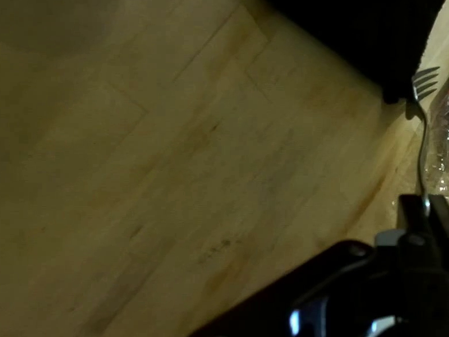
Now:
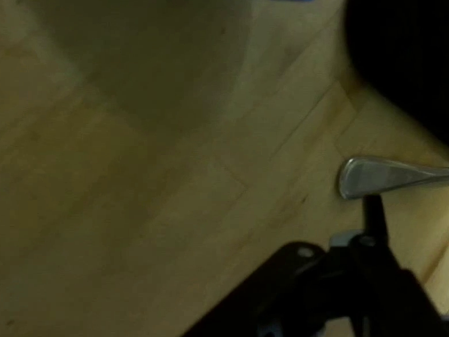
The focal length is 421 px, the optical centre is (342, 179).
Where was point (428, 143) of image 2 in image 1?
[354, 75]
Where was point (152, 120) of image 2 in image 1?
[24, 35]
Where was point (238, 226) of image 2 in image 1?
[142, 151]
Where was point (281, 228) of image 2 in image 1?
[192, 155]
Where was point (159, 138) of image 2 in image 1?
[35, 55]
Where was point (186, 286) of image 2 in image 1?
[89, 208]
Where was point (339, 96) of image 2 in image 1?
[246, 21]
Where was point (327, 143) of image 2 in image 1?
[236, 70]
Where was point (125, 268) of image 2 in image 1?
[15, 187]
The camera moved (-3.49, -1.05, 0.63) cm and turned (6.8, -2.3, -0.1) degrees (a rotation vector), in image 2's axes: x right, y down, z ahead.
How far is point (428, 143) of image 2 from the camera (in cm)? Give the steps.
Match in image 1: (354, 75)
Lens distortion: small
Without the rotation = (354, 75) rotated by (-6.8, 2.3, 0.1) degrees = (371, 127)
Shift in x = 371 - 428 = -57 px
Pixels from centre = 371 - 342 = 29 px
Depth = (focal length * move right - pixels from centre * move ahead) / shift = (421 * (-3.49) - 29 * 0.63) / (-57) = (-1469.29 - 18.27) / (-57) = -1487.56 / (-57) = 26.1 cm
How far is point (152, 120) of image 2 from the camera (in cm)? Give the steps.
Match in image 1: (24, 35)
Lens distortion: small
Without the rotation = (24, 35) rotated by (-6.8, 2.3, 0.1) degrees = (59, 92)
Shift in x = 59 - 152 = -93 px
Pixels from centre = 59 - 342 = -283 px
Depth = (focal length * move right - pixels from centre * move ahead) / shift = (421 * (-3.49) - (-283) * 0.63) / (-93) = (-1469.29 - (-178.29)) / (-93) = -1291 / (-93) = 13.9 cm
